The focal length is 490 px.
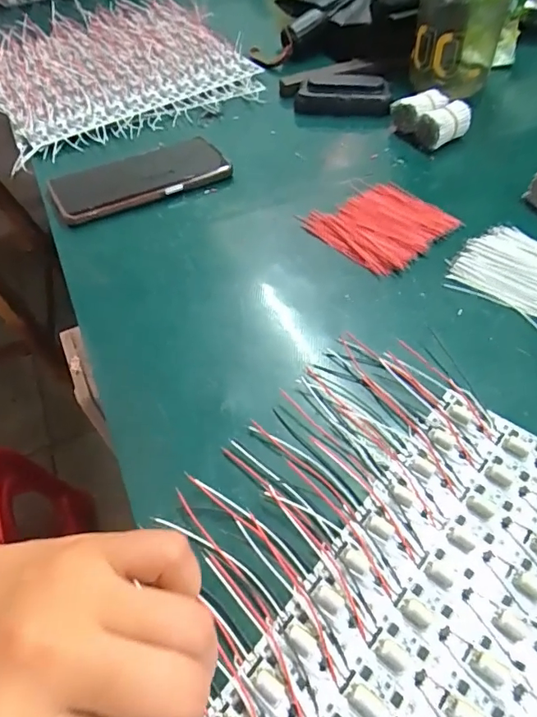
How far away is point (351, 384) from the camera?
1.051 feet

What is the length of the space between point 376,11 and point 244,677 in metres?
0.64

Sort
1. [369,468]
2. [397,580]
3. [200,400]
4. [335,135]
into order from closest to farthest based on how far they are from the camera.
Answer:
[397,580] → [369,468] → [200,400] → [335,135]

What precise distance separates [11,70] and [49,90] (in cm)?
8.2

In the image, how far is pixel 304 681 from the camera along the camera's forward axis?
21.9 cm

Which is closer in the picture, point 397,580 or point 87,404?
point 397,580

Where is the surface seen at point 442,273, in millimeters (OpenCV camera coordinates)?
(135, -66, 383)

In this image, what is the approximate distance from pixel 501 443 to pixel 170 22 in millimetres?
671

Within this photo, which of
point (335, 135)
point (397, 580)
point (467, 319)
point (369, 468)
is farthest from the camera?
point (335, 135)

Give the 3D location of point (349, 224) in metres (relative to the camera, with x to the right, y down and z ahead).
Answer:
(0.069, -0.114, 0.421)

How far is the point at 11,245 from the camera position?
151.6 cm

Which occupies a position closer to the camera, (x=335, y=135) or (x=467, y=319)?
(x=467, y=319)

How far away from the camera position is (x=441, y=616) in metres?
0.23

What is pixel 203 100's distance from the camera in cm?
56.0

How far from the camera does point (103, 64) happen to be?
0.60m

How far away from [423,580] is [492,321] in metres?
0.19

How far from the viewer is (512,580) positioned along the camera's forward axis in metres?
0.24

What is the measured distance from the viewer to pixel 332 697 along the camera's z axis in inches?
8.47

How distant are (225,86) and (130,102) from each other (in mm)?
111

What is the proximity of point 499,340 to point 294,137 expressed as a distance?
32.9 cm

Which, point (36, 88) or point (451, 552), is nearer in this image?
point (451, 552)

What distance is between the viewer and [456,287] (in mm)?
371

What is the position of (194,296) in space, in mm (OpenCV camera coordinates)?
(-57, -48, 380)
